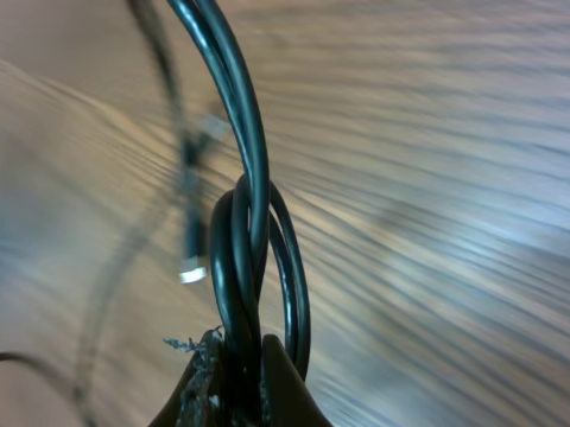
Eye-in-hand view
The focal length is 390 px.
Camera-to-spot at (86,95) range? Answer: 327 mm.
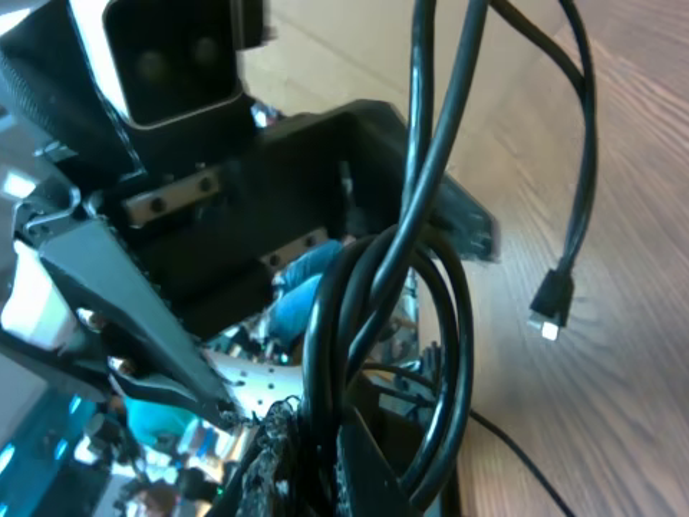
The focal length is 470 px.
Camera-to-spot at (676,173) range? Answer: 394 mm.
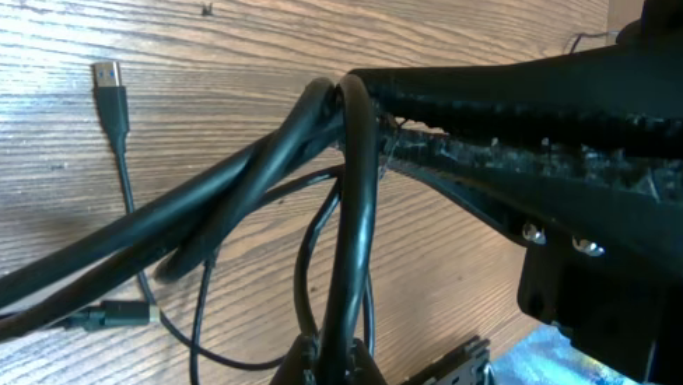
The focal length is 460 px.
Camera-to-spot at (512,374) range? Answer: 1013 mm.
